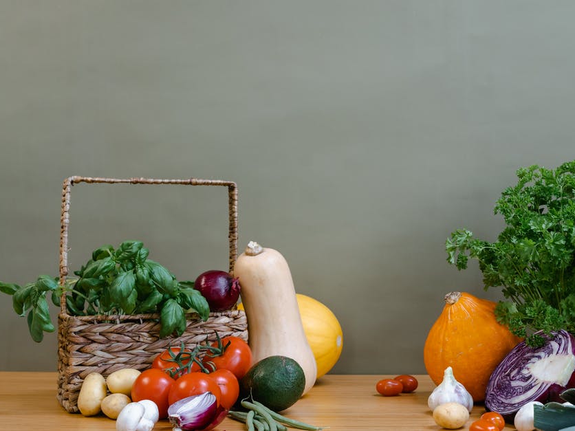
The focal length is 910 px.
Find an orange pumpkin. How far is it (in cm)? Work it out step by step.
Position in the image: (467, 343)
Endpoints: (470, 294), (474, 401)
Size in the image = sqrt((474 - 470)^2 + (401 - 294)^2) = 107 px
True size: about 16.8 cm
Depth = focal length * true size / size in the image = 910 * 16.8 / 107 = 142.9 cm
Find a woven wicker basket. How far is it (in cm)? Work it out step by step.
Position in the image: (128, 330)
Endpoints: (58, 399), (236, 188)
Size in the image = sqrt((236 - 58)^2 + (399 - 188)^2) = 276 px
True size: about 41.3 cm
Depth = focal length * true size / size in the image = 910 * 41.3 / 276 = 136.2 cm
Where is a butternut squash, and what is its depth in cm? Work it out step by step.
Position in the image: (272, 308)
Endpoints: (249, 242), (304, 391)
Size in the image = sqrt((304 - 249)^2 + (391 - 242)^2) = 159 px
True size: about 25.5 cm
Depth = focal length * true size / size in the image = 910 * 25.5 / 159 = 145.9 cm
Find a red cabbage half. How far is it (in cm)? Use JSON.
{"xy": [532, 373], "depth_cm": 133.2}
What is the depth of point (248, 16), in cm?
167.7
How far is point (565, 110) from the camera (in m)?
1.68
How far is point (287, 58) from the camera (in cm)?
167.9
